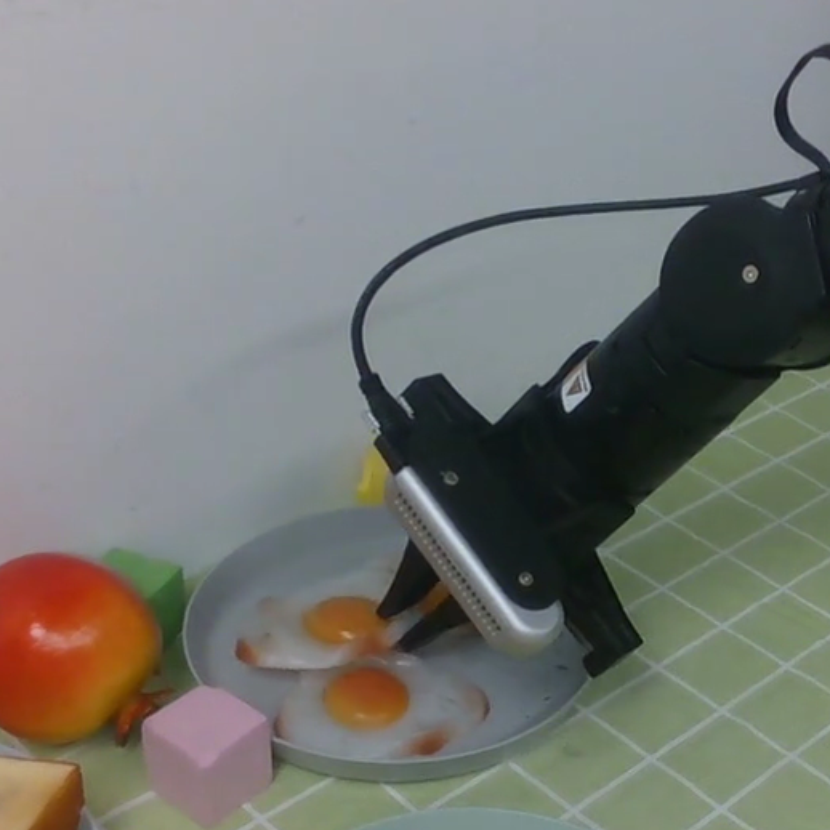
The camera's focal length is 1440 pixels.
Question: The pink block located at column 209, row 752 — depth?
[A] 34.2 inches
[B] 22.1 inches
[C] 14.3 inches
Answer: [B] 22.1 inches

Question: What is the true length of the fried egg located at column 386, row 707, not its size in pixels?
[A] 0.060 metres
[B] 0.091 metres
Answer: [B] 0.091 metres

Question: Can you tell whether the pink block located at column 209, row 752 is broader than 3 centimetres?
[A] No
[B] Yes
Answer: [B] Yes

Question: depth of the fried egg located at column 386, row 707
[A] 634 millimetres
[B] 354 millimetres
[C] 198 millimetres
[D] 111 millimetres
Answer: [A] 634 millimetres

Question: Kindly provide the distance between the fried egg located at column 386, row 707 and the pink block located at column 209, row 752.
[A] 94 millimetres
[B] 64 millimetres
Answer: [A] 94 millimetres

